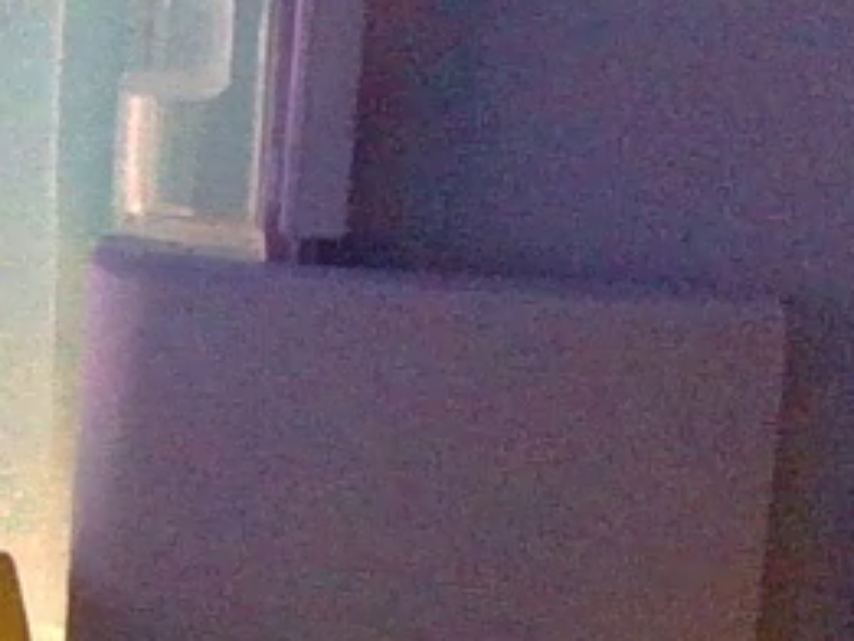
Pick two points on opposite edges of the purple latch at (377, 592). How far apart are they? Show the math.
Real size ≈ 4.6 cm
Edges: (74, 573), (757, 616)
Size in the image = √((757 - 74)² + (616 - 573)²) = 684 px
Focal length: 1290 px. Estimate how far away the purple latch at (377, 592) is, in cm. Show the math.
Distance from the camera = focal length · real size / size in the image = 1290 · 4.6 / 684 = 8.7 cm
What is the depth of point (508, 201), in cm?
9.1
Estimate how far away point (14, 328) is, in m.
0.105
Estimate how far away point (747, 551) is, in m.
0.085
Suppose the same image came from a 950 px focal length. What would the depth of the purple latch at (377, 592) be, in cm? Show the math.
Distance from the camera = focal length · real size / size in the image = 950 · 4.6 / 684 = 6.4 cm
